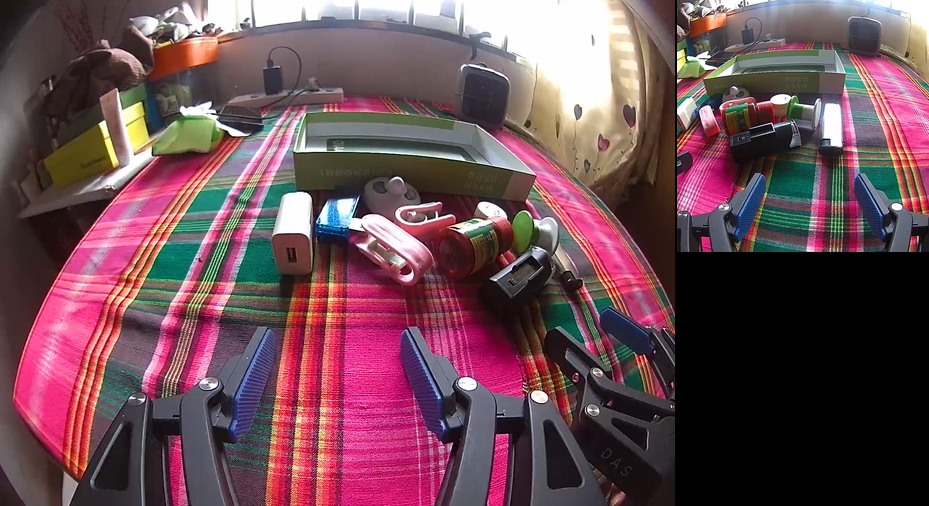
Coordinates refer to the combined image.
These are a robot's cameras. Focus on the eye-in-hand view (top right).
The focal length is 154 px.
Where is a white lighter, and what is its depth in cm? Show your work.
Position in the image: (831, 129)
Edges: (820, 129), (842, 130)
Size in the image = √((842 - 820)² + (130 - 129)²) = 22 px
Physical size ≈ 2.2 cm
Depth = focal length · physical size / size in the image = 154 · 2.2 / 22 = 15.4 cm
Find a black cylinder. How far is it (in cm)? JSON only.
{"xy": [764, 140], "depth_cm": 13.1}
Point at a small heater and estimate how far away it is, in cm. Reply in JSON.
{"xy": [863, 35], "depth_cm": 38.5}
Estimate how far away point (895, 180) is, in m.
0.119
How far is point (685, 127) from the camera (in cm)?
16.4
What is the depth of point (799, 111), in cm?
15.5
